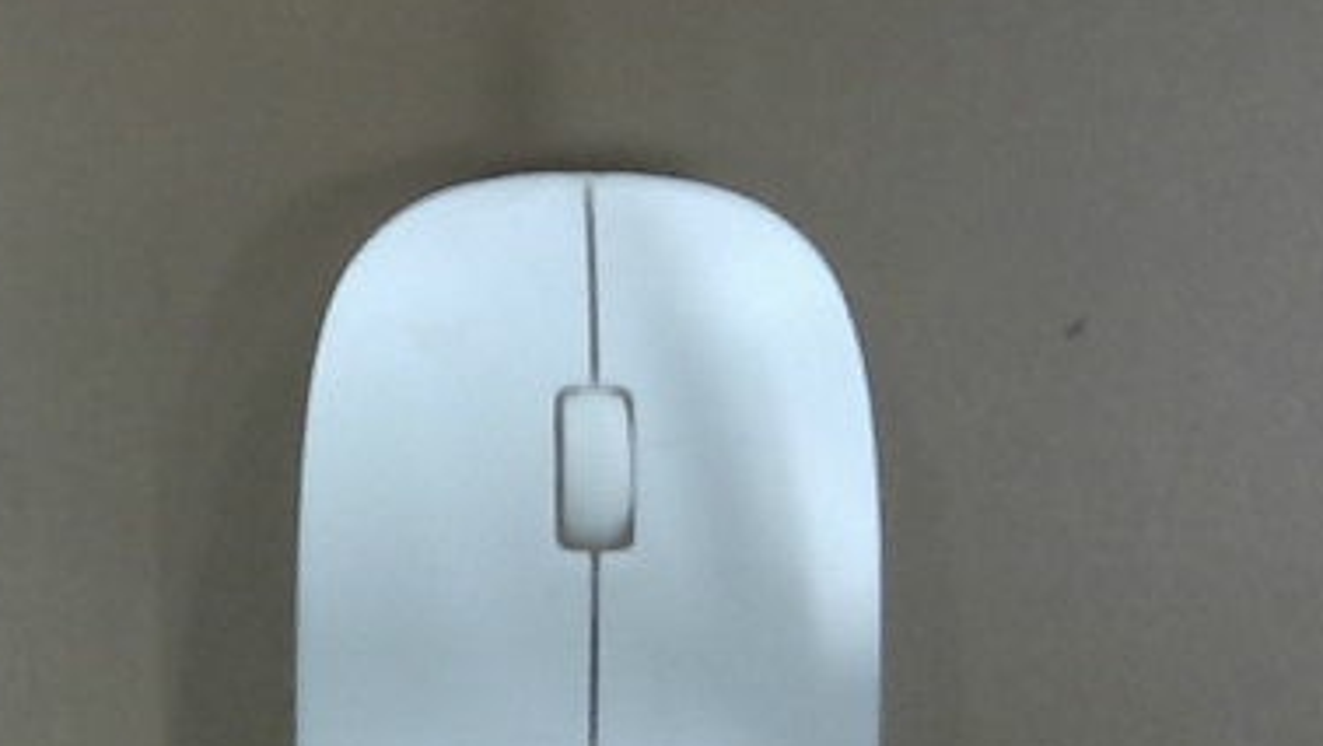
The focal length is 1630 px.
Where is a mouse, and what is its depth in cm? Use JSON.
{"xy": [586, 499], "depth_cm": 16.1}
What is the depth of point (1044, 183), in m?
0.177
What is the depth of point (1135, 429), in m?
0.182
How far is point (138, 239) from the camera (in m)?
0.176
